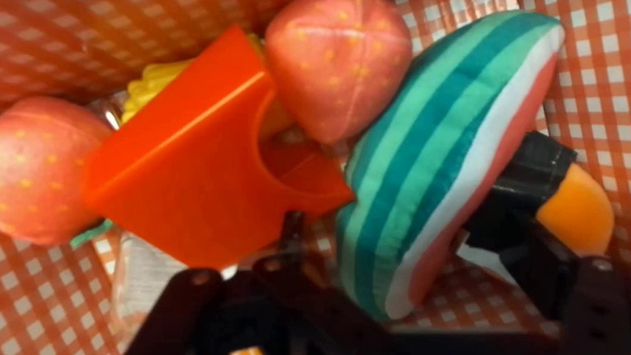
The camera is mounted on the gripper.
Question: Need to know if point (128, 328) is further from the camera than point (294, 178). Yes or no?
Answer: yes

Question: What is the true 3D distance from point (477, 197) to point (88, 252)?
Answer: Estimated: 0.168 metres.

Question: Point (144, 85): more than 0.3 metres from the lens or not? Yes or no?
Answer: no

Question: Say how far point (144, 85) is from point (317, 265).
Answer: About 0.109 metres.

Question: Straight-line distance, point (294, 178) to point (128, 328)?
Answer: Roughly 0.109 metres in a straight line.

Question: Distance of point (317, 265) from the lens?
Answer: 0.207 metres or so.

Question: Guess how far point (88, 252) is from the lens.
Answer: Roughly 0.199 metres from the viewpoint.

